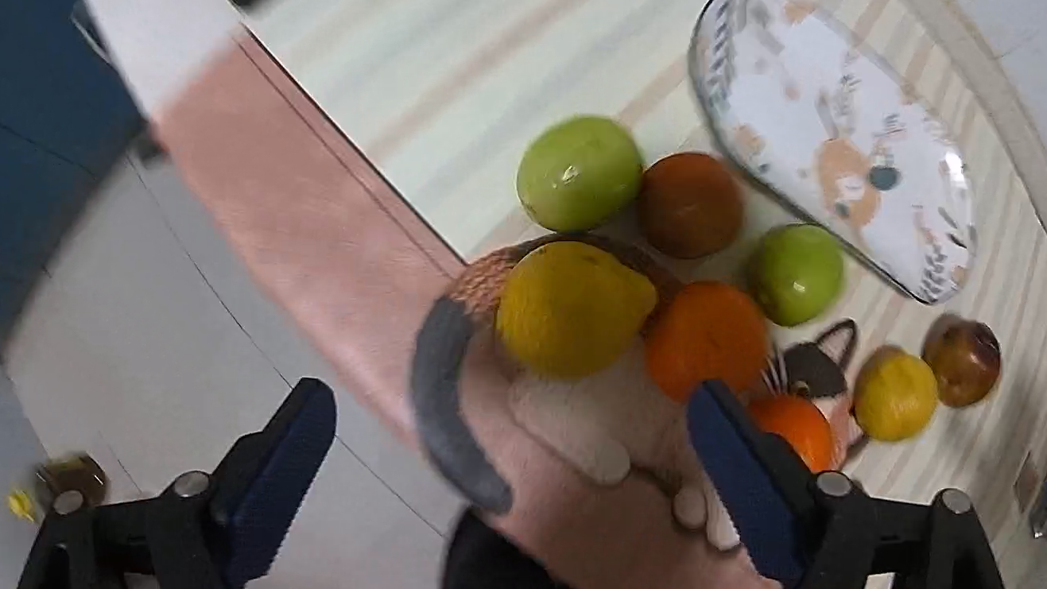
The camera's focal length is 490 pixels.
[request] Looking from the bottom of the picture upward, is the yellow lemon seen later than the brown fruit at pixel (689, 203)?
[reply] No
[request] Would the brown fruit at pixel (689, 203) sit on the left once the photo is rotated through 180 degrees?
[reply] Yes
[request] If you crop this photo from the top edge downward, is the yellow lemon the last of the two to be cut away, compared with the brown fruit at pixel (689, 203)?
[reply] Yes
